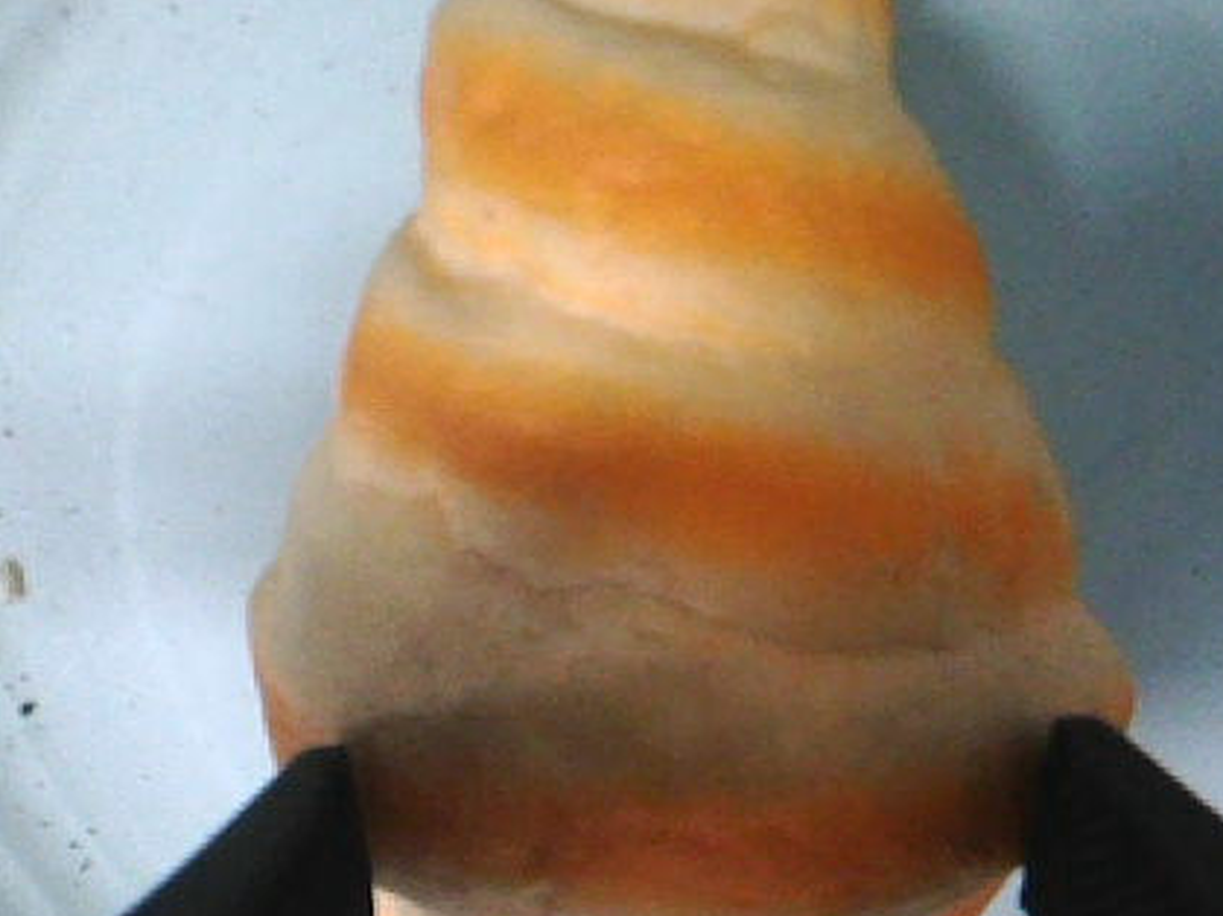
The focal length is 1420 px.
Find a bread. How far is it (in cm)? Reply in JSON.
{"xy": [669, 587], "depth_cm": 10.7}
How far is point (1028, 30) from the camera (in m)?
0.156
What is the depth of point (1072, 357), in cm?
16.5
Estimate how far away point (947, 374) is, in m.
0.116
